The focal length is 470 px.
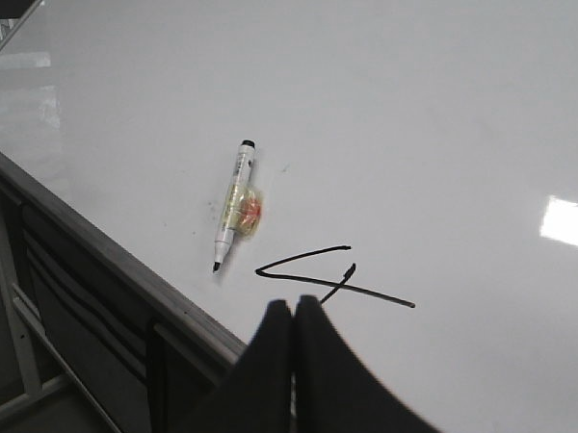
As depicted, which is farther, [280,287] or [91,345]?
[91,345]

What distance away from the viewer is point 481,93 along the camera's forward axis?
394 mm

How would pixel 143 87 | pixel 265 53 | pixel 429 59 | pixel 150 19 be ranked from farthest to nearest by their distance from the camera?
pixel 150 19
pixel 143 87
pixel 265 53
pixel 429 59

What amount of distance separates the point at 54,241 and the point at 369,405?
2.478 feet

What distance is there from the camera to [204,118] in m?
0.532

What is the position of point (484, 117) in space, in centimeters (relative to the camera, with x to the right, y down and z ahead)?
(16.0, -8.1, 38.4)

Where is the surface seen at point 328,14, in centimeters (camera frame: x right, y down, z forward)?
(4.4, -22.2, 51.4)

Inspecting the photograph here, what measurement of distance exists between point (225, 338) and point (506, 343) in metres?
0.215

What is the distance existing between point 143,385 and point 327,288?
1.295ft

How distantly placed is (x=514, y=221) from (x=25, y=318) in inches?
40.71

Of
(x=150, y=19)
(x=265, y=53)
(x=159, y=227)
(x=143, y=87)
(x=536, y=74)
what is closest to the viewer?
(x=536, y=74)

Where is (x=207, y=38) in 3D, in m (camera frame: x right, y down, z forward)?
(-0.102, -0.223, 0.590)

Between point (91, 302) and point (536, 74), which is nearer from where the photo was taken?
point (536, 74)

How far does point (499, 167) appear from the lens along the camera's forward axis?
36.2 cm

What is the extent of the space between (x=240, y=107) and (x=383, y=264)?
0.816 ft

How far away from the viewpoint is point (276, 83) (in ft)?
1.660

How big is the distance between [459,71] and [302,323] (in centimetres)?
37.7

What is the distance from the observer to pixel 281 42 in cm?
52.9

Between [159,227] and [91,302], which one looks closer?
[159,227]

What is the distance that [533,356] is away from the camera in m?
0.302

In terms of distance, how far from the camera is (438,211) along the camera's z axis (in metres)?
0.368

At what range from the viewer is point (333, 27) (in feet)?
1.652

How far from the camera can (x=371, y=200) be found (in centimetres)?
39.8
